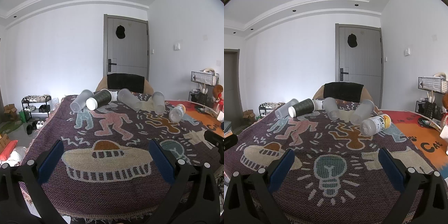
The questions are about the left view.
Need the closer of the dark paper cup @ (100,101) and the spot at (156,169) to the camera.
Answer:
the spot at (156,169)
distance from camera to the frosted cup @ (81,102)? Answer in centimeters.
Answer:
~48.9 centimetres
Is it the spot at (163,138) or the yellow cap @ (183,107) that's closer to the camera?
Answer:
the spot at (163,138)
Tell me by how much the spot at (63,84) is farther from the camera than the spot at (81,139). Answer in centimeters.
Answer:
~148.0 centimetres
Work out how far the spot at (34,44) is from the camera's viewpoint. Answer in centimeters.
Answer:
~133.3 centimetres
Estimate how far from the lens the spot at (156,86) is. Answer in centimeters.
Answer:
~170.7 centimetres
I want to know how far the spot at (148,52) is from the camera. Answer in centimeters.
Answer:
~177.1 centimetres
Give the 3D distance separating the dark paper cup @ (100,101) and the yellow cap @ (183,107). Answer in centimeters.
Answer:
~41.9 centimetres
